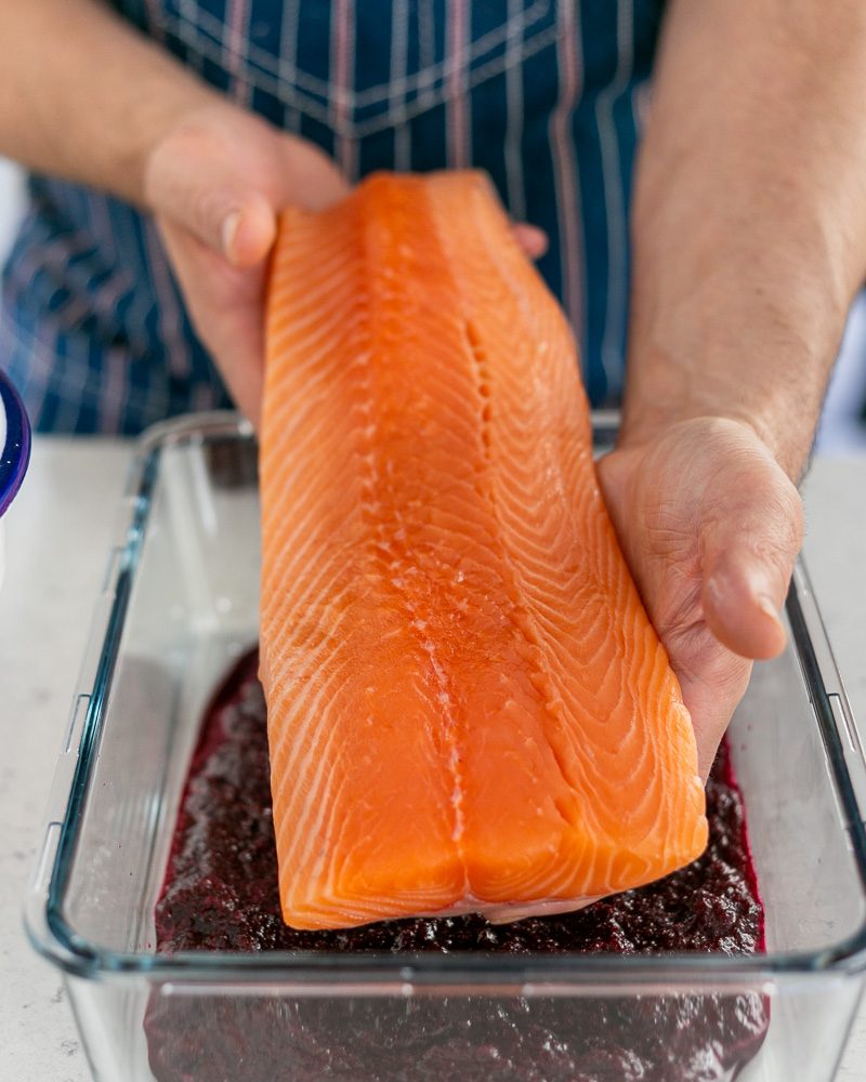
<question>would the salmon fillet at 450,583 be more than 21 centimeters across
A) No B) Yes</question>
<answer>A)</answer>
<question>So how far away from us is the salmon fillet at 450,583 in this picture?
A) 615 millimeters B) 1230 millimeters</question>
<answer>A)</answer>
